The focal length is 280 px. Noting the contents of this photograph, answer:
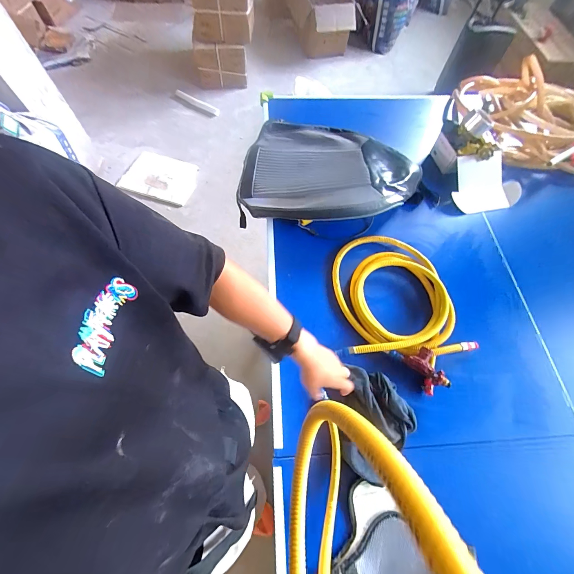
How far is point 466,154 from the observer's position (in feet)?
3.305

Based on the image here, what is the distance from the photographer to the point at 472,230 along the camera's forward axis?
3.082ft

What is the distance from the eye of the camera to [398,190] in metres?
0.903

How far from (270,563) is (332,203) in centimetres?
158.2

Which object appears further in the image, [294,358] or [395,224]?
[395,224]

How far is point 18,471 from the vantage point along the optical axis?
14.6 cm

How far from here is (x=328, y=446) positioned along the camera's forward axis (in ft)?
2.064

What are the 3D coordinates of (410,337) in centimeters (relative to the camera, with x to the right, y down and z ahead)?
(32.6, 13.2, 73.2)

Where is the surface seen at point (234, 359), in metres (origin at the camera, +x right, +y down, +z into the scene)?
(-0.265, 0.371, 1.408)

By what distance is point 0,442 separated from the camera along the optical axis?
14.0 cm

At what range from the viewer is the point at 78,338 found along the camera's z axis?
197 millimetres

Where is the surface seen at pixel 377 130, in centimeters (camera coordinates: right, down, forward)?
(42.0, -72.8, 128.9)

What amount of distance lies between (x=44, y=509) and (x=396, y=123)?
5.071 ft

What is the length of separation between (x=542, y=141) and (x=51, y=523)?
172.6 centimetres

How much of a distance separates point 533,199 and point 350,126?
82.4cm

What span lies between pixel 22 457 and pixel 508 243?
1384mm

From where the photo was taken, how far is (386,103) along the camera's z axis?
1.259m

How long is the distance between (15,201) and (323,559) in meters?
0.665

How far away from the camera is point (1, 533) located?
0.141 m

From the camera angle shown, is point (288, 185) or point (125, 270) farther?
point (288, 185)

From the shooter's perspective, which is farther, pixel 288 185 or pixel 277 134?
pixel 277 134

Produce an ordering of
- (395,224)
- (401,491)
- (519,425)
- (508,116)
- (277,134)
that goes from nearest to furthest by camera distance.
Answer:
(401,491) → (519,425) → (395,224) → (277,134) → (508,116)

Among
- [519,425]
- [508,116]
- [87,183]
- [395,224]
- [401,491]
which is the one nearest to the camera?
[401,491]
